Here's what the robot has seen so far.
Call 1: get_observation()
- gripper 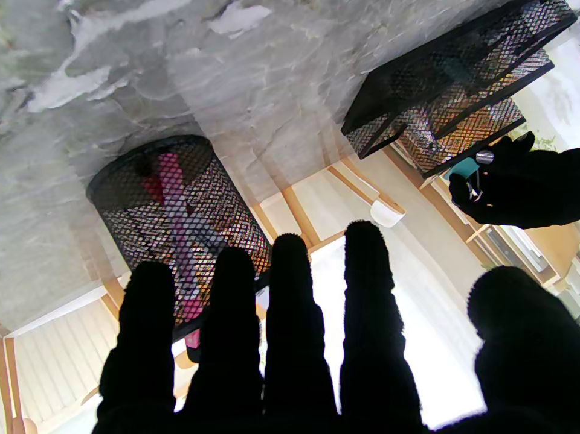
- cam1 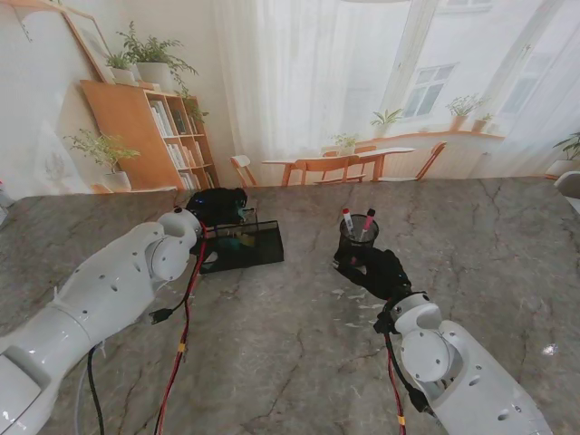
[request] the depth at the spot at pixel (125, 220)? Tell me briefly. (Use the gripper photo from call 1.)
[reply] Looks like 0.188 meters.
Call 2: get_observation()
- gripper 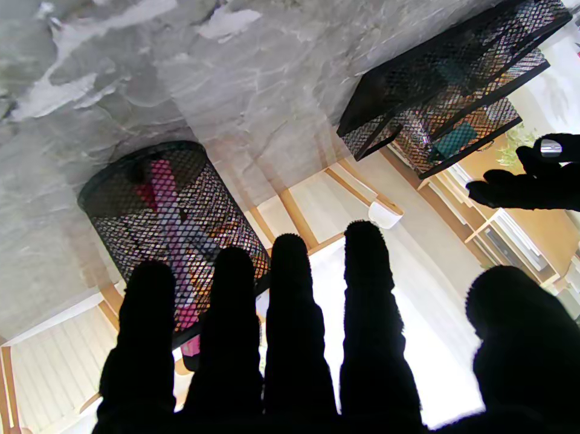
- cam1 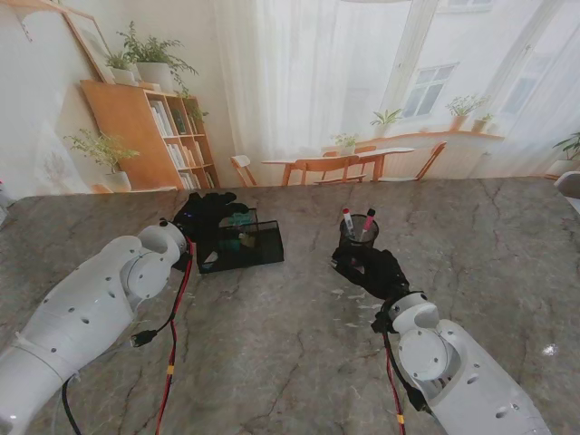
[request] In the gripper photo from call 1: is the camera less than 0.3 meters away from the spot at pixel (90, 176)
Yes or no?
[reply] yes
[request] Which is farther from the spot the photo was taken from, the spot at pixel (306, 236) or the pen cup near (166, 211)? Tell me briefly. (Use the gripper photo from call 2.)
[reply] The spot at pixel (306, 236) is farther.
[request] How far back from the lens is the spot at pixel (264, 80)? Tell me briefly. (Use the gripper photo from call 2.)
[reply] I'd say 0.181 meters.
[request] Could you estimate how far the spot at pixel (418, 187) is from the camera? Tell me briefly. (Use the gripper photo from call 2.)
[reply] The camera is 0.541 meters from the spot at pixel (418, 187).
